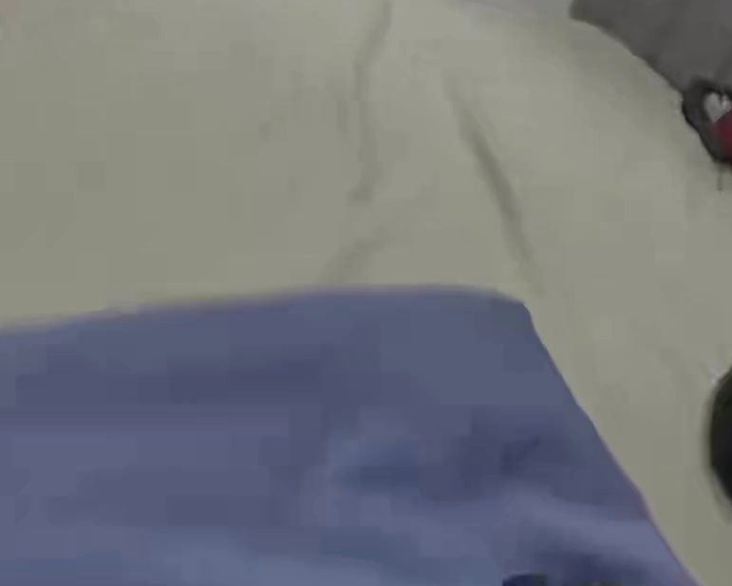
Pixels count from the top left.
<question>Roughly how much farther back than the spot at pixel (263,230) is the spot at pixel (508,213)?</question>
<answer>7.4 centimeters</answer>
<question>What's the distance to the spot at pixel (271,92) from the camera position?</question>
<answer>38.7 centimeters</answer>
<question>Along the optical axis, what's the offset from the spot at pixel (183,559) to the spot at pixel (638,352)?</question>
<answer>12.3 centimeters</answer>
